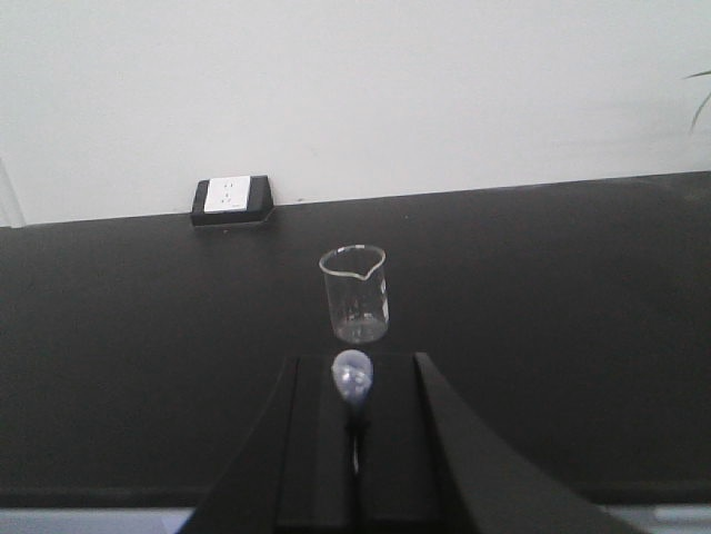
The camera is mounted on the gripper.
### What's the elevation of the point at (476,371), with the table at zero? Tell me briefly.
The point at (476,371) is 0.0 cm above the table.

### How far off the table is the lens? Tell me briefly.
The camera is 36.5 cm above the table.

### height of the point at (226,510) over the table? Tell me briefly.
Relative to the table, the height of the point at (226,510) is 30.5 cm.

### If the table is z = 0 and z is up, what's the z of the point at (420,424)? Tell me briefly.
Relative to the table, the height of the point at (420,424) is 29.5 cm.

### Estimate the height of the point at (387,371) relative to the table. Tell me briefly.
The point at (387,371) is 29.4 cm above the table.

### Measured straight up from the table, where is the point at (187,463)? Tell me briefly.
Relative to the table, the height of the point at (187,463) is 0.0 cm.

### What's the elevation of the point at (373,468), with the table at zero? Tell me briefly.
The point at (373,468) is 29.8 cm above the table.

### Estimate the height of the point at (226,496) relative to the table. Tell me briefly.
The point at (226,496) is 30.4 cm above the table.

